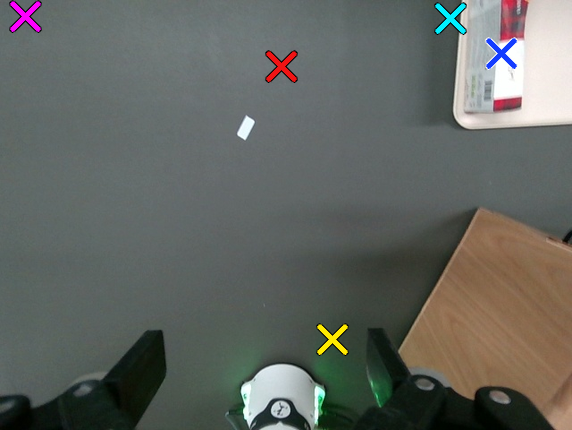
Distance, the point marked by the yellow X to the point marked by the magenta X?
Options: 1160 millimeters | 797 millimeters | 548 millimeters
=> 797 millimeters
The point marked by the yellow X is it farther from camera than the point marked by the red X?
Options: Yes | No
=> Yes
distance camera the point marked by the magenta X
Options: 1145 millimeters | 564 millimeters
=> 564 millimeters
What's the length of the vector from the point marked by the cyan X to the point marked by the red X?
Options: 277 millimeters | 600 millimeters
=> 277 millimeters
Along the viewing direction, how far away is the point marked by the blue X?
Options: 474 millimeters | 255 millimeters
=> 474 millimeters
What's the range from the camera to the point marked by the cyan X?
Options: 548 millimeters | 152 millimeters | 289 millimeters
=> 548 millimeters
